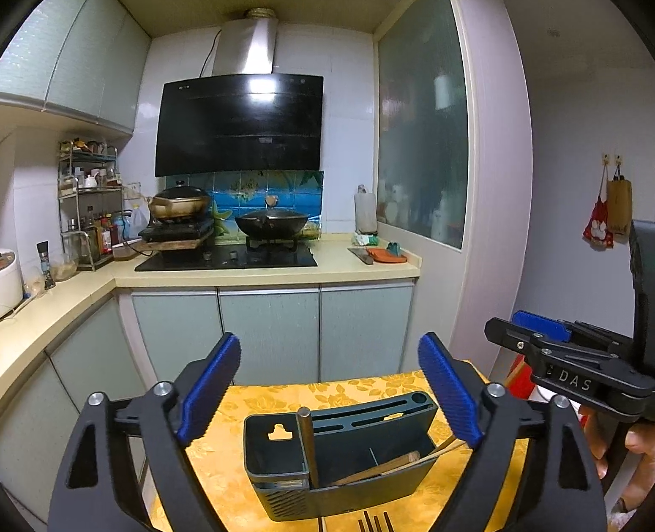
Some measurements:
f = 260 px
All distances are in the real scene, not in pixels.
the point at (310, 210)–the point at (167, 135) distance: 34.6 inches
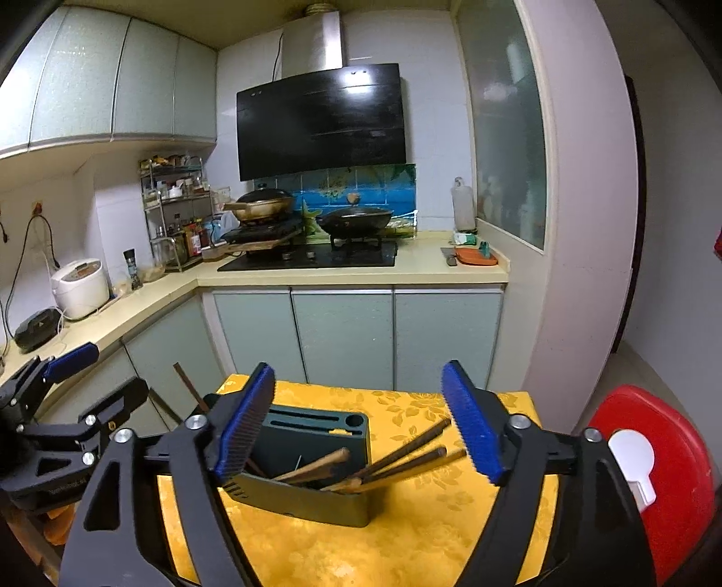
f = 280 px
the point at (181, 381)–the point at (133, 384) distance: 40.5 inches
